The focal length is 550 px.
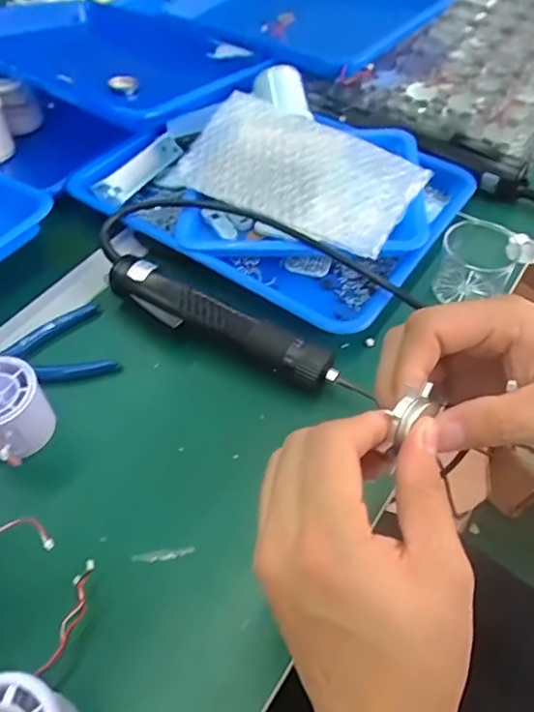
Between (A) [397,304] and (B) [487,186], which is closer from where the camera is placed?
(A) [397,304]

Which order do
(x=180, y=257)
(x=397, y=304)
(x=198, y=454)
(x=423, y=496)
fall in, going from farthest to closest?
(x=180, y=257) > (x=397, y=304) > (x=198, y=454) > (x=423, y=496)

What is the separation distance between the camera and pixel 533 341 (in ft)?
0.858

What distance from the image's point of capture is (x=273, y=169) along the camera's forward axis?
51.4 cm

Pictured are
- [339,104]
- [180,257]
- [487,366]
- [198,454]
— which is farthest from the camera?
[339,104]

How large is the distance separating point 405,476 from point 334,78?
519 mm

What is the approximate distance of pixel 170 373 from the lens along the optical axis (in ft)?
1.426

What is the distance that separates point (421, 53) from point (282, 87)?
243mm

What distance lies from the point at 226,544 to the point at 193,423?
0.092 meters

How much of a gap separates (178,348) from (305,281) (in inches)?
5.19

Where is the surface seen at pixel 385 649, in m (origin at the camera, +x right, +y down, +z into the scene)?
(0.043, 0.106, 0.198)

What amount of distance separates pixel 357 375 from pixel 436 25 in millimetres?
556

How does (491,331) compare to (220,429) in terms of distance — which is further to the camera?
(220,429)

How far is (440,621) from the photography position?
0.682ft

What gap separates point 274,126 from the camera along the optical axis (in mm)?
530

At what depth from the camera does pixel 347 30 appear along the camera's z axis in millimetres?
709

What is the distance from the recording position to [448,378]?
306 mm

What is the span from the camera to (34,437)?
380 millimetres

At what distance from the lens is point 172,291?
0.442 meters

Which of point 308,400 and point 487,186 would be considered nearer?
point 308,400

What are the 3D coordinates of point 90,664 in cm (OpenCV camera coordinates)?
(-10.2, 17.8, 31.8)

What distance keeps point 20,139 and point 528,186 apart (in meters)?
0.562

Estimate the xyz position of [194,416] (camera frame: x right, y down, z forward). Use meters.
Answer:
(-0.054, 0.045, 0.413)
